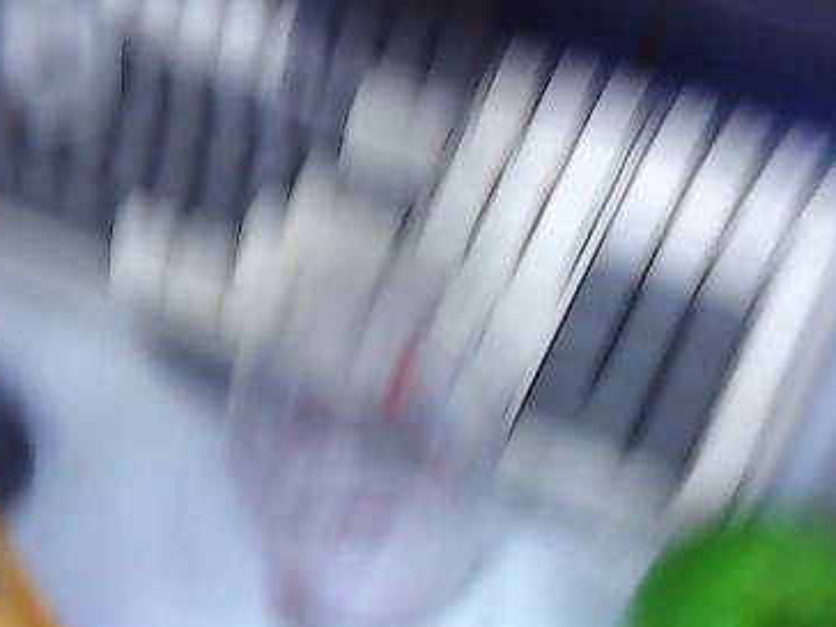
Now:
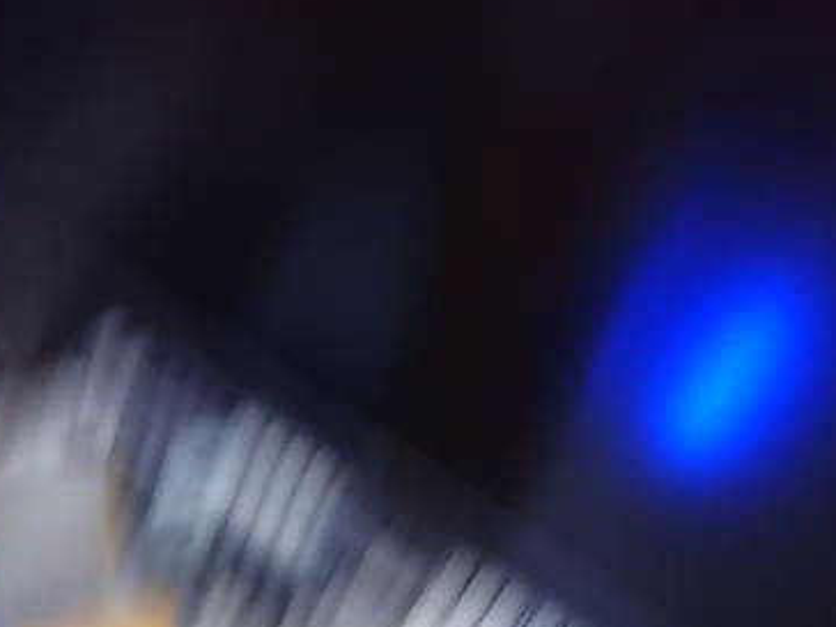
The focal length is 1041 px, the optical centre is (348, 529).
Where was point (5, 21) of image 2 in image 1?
out of view
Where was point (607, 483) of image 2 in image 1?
out of view
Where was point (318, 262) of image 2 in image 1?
out of view
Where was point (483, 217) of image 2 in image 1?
out of view
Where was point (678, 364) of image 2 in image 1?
out of view
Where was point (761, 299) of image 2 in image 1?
out of view
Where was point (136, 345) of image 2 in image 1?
out of view
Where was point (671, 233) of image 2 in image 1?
out of view
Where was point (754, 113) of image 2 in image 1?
out of view
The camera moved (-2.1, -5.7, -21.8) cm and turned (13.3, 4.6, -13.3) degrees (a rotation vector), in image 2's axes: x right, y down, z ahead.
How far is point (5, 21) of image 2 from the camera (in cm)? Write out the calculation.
Same point in image 1: out of view, so can't triangulate
Estimated depth ≈ 49.2 cm
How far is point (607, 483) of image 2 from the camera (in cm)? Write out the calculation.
Same point in image 1: out of view, so can't triangulate
Estimated depth ≈ 44.7 cm
